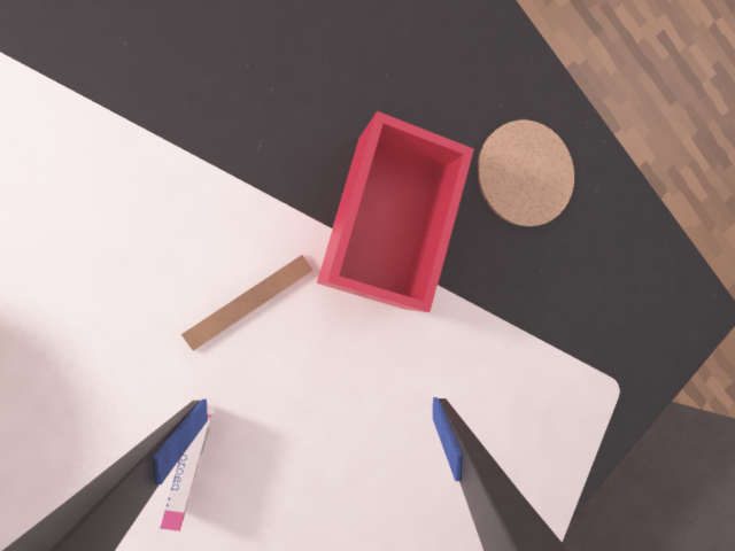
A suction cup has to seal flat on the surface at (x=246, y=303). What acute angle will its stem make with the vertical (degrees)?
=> 0
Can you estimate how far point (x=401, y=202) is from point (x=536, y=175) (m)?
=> 0.137
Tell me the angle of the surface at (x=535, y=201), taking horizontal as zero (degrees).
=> 0
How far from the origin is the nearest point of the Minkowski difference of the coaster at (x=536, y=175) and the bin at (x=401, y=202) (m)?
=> 0.034
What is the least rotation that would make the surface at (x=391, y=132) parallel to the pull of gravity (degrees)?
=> 1
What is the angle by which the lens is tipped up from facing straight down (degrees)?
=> 14
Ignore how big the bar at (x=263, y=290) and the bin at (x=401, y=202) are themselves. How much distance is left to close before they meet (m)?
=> 0.006
